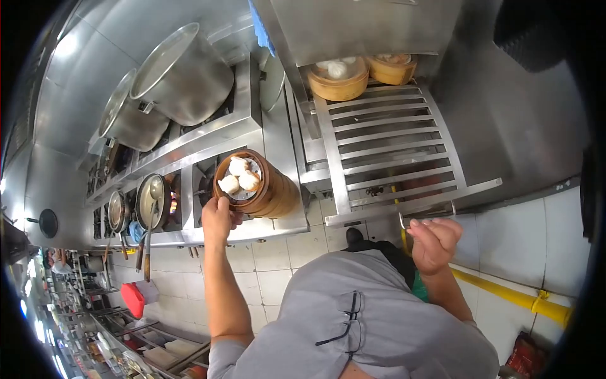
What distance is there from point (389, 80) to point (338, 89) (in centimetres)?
14.9

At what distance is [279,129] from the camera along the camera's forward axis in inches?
31.47

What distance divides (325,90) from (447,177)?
1.079ft

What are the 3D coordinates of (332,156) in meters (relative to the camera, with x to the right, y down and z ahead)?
(0.067, -0.072, 0.388)

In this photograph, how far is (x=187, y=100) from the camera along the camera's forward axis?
0.678m

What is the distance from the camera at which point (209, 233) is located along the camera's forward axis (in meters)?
0.364

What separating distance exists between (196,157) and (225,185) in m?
0.567

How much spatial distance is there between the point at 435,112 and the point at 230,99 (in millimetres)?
737

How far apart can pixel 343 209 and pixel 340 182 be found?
5.3 centimetres

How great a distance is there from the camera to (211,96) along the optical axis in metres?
0.695

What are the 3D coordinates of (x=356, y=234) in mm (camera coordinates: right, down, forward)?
(415, 309, 1345)

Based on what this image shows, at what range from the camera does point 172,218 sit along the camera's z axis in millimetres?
836

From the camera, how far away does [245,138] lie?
78.1cm

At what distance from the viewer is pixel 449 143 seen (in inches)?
13.27

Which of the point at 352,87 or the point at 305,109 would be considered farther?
the point at 305,109

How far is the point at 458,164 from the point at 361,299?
0.351 meters

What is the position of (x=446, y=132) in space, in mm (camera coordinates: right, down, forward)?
(343, -140, 343)

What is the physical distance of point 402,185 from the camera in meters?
0.340

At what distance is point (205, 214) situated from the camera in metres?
0.383
